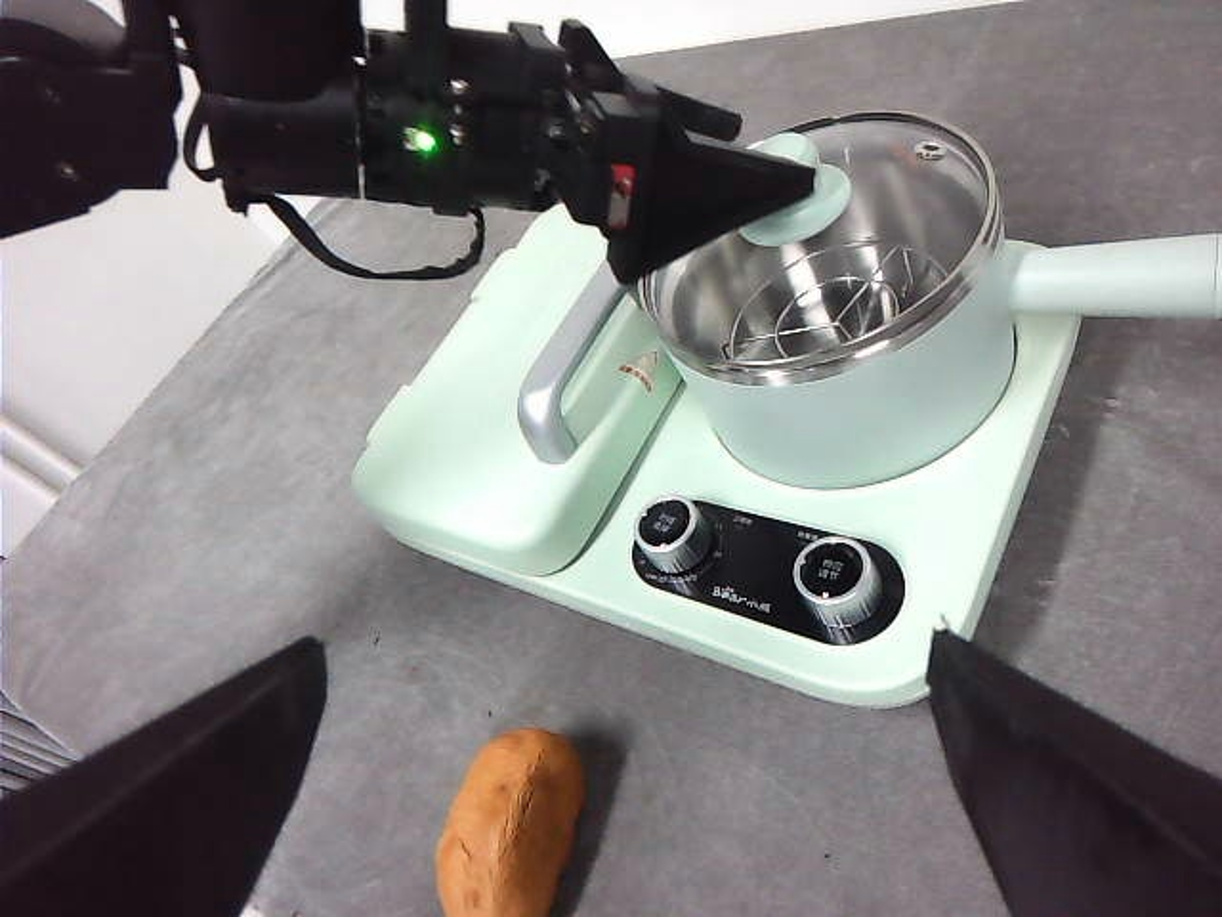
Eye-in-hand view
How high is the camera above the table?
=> 0.389 metres.
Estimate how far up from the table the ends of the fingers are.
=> 0.285 metres.
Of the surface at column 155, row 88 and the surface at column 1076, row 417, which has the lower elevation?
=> The surface at column 1076, row 417.
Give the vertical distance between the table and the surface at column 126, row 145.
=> 0.315 metres.
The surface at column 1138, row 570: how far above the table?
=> 0.000 metres.
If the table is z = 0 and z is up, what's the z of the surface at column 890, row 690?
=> 0.049 metres.
